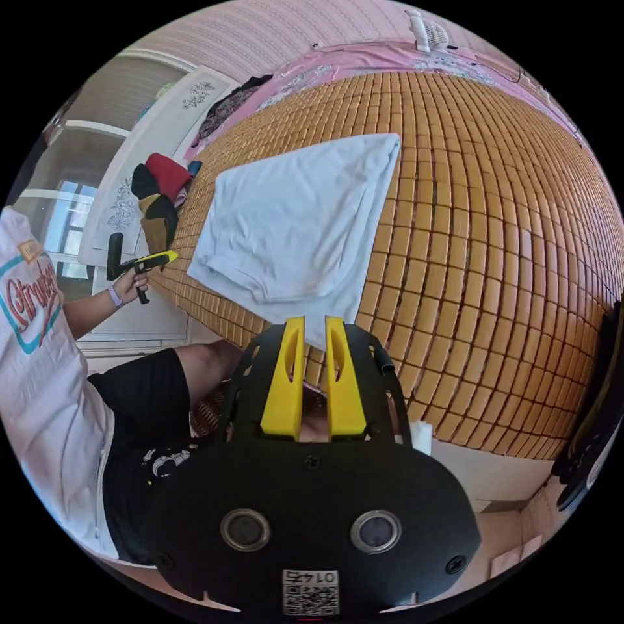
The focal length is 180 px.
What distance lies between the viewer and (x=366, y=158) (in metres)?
0.20

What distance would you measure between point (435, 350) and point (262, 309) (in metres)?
0.24

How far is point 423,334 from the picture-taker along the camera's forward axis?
6.58 inches

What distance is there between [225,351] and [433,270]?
1.607 feet

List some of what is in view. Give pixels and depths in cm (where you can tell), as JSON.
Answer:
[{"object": "long sleeve", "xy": [292, 220], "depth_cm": 25.4}, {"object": "mat", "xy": [493, 247]}]

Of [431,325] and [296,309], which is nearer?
[431,325]

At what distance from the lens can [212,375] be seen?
0.40m

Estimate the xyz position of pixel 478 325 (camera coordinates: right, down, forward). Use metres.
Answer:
(0.165, 0.007, 0.138)

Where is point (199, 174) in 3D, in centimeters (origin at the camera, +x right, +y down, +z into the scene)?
(-44.8, -56.9, 50.1)

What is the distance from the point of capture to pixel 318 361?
0.23 metres

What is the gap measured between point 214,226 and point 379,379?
0.46 metres

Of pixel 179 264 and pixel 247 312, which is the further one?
pixel 179 264

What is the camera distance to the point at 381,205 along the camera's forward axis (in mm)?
189

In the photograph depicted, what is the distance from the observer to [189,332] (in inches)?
56.47

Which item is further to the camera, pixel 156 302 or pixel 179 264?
pixel 156 302

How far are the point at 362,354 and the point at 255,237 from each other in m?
0.29

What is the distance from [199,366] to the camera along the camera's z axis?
374 mm

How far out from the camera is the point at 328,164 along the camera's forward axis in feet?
0.75
